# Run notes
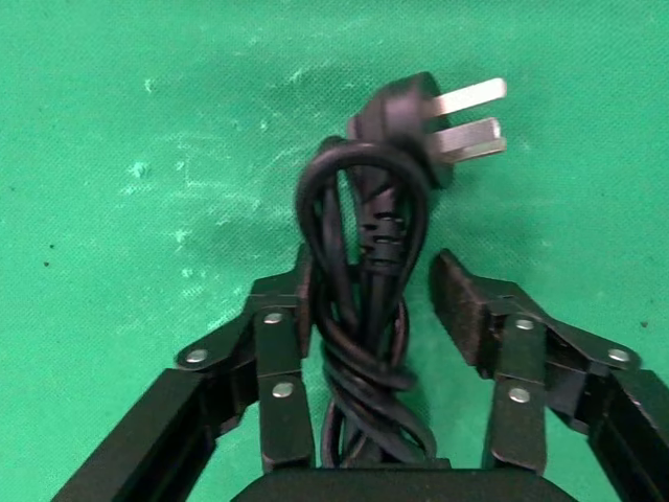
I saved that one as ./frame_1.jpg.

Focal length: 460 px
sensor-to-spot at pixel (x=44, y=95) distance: 16.4 cm
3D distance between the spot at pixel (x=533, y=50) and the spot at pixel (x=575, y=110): 2.5 cm
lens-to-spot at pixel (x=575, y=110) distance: 15.2 cm
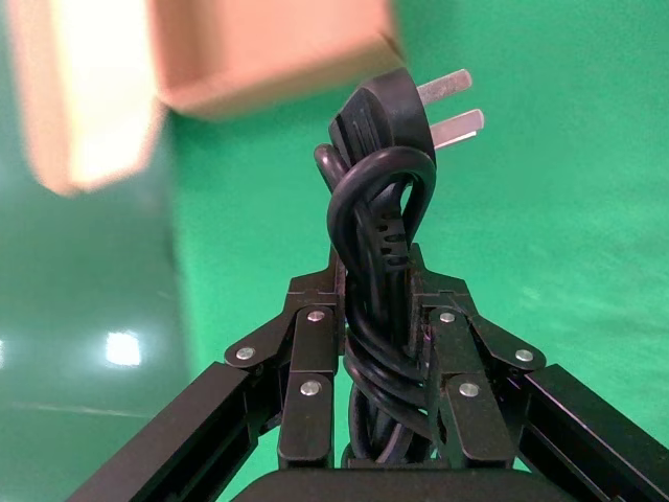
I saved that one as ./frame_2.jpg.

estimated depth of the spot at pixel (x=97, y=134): 39.8 cm
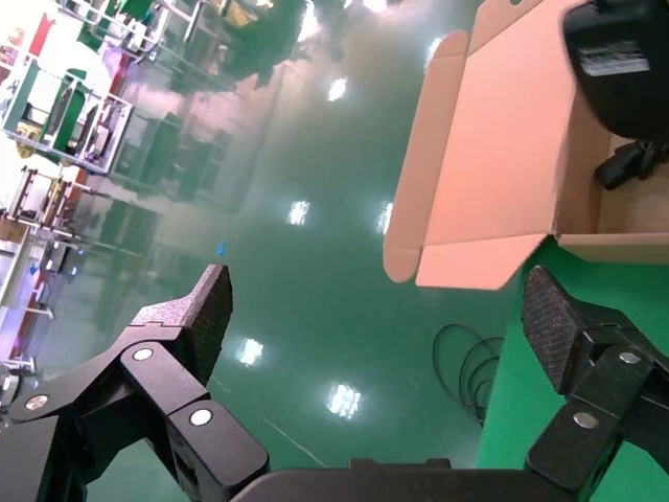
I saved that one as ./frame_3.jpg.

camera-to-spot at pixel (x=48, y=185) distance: 455.1 cm
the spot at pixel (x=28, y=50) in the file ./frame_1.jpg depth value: 16.2 cm
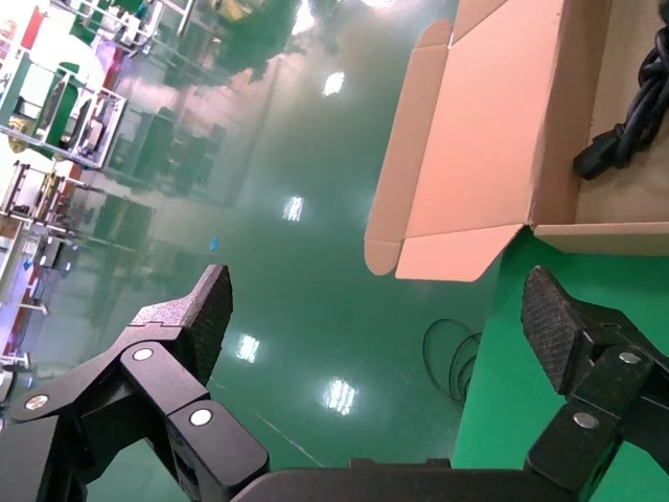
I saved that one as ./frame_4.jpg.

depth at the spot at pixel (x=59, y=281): 477.3 cm
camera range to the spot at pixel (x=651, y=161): 29.7 cm
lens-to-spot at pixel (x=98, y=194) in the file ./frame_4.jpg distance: 447.6 cm
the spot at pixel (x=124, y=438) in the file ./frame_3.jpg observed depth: 10.2 cm
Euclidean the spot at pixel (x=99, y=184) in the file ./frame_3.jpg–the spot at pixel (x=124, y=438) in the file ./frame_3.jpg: 536.8 cm
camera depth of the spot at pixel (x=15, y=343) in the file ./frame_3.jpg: 465.5 cm
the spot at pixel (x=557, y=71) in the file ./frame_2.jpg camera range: 30.3 cm
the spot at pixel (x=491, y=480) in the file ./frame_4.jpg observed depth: 6.8 cm
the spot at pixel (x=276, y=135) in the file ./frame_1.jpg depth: 16.1 cm
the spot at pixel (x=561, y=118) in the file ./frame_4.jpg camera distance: 32.0 cm
